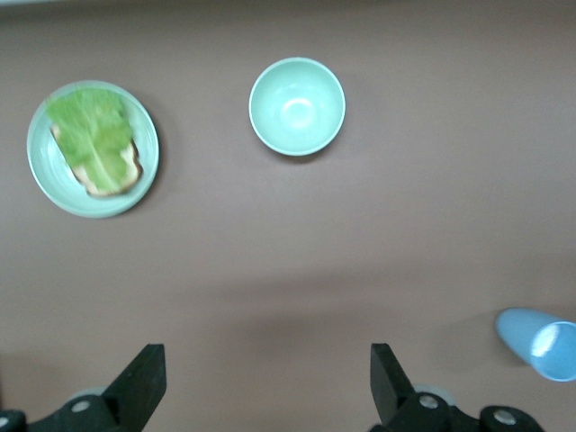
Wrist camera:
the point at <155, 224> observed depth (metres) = 0.555
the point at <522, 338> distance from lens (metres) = 0.479
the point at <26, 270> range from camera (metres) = 0.561
